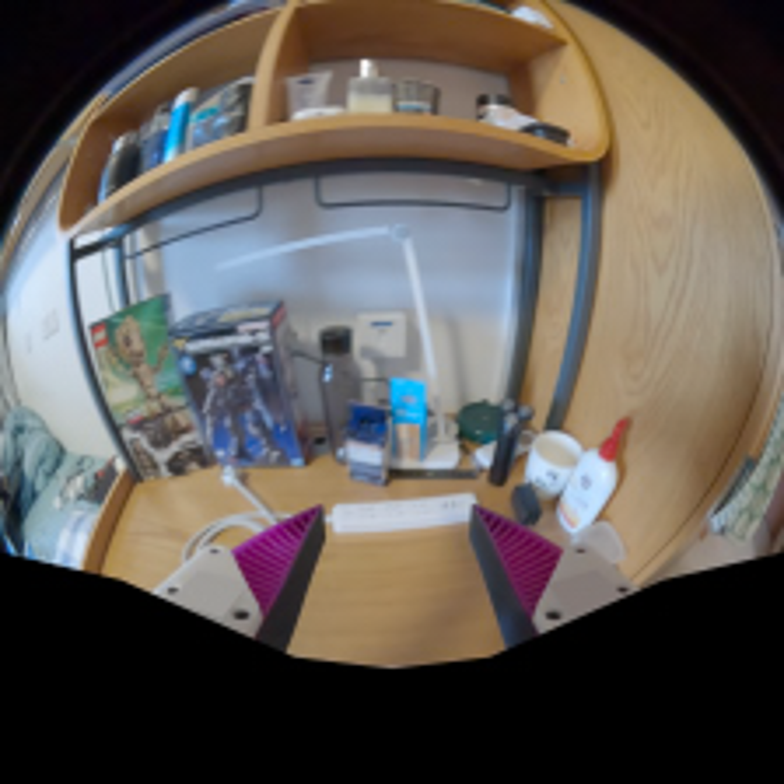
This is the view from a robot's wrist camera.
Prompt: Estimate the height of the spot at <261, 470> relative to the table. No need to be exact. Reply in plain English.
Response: It's 0 centimetres up.

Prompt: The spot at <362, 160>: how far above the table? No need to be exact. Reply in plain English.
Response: It's 51 centimetres up.

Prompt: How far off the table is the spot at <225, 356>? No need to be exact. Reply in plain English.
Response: Its height is 25 centimetres.

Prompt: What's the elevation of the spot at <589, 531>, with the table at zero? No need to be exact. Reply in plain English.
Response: Its height is 3 centimetres.

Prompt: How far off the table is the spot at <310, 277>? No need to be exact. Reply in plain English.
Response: It's 32 centimetres up.

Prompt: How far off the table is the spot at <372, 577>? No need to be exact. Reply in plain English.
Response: It's 0 centimetres up.

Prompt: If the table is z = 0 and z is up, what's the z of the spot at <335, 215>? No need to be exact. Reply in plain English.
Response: Its height is 44 centimetres.

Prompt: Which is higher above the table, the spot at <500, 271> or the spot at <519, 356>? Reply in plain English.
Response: The spot at <500, 271> is higher.

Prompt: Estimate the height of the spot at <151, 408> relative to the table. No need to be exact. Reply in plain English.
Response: Its height is 16 centimetres.

